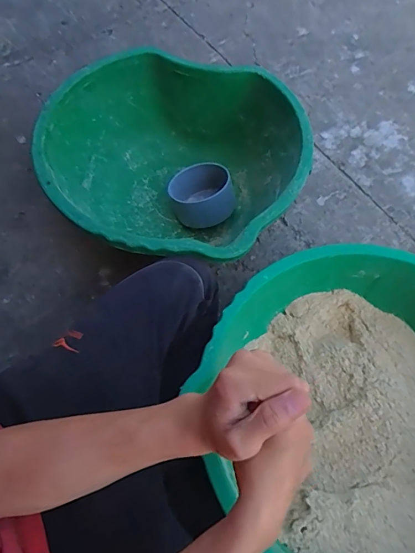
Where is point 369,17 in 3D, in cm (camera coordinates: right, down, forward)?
(46.5, -74.4, 120.5)

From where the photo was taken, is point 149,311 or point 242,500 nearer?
point 242,500

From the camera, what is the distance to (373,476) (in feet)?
1.906

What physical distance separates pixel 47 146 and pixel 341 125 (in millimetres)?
675

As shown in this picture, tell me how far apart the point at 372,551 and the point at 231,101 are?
0.768 metres

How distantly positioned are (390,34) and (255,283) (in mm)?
1011

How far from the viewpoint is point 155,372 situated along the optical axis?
0.547 m

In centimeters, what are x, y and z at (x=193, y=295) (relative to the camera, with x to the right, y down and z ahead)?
(-1.8, 2.5, 56.7)

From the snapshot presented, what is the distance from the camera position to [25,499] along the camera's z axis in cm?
38.1

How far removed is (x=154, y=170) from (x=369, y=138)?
0.508 metres

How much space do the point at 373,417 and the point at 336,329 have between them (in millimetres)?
146

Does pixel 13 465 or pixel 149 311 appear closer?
pixel 13 465

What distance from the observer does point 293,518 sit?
53.8cm

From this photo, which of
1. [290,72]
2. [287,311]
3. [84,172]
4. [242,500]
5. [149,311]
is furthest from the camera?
[290,72]

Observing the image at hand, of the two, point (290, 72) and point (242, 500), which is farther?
point (290, 72)

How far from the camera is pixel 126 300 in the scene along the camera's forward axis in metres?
0.545

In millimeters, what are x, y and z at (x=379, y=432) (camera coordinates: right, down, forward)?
(245, 222, 598)

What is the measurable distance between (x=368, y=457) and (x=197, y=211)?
52.0 centimetres

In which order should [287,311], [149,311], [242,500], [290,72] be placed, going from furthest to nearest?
[290,72], [287,311], [149,311], [242,500]

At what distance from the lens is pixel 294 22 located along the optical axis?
1177mm

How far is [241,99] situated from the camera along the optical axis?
82.0 centimetres

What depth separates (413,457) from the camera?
587 millimetres

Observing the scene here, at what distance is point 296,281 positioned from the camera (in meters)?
0.632
